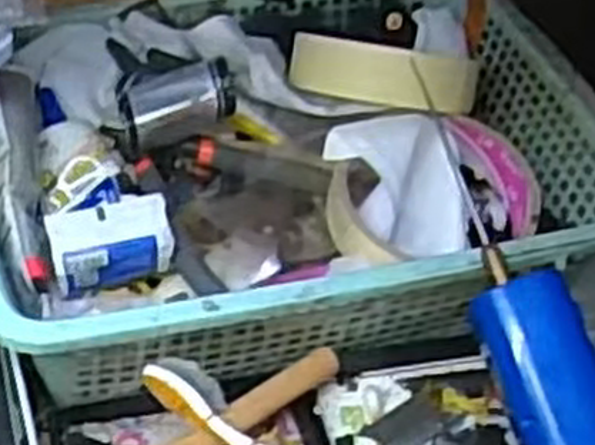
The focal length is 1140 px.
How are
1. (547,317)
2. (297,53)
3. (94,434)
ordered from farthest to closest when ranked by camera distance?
1. (297,53)
2. (94,434)
3. (547,317)

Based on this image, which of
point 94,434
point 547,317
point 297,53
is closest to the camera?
point 547,317

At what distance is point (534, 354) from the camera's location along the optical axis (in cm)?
39.0

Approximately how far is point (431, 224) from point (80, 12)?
0.177 m

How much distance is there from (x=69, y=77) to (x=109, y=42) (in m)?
0.025

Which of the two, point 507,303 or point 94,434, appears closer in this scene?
point 507,303

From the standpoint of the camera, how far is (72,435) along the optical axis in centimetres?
42.9

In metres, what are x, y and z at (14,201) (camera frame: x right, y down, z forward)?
(-0.109, -0.008, 0.434)

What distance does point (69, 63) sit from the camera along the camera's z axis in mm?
499

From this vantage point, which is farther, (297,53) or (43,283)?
(297,53)

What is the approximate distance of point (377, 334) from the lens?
451mm

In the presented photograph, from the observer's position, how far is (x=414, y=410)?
1.468 feet

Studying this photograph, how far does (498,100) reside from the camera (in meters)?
0.534

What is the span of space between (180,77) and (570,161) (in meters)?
0.170

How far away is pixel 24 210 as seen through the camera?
435mm

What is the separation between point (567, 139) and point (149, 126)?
7.03 inches

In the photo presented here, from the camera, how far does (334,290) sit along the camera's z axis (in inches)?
15.85

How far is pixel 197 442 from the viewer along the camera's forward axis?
0.400 meters

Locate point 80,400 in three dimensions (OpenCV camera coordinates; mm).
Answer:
(-83, 68, 428)

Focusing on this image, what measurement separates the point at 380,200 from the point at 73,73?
14.7 centimetres

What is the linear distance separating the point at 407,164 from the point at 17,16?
0.164 metres

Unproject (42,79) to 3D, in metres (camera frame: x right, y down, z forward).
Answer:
(-0.111, -0.063, 0.495)
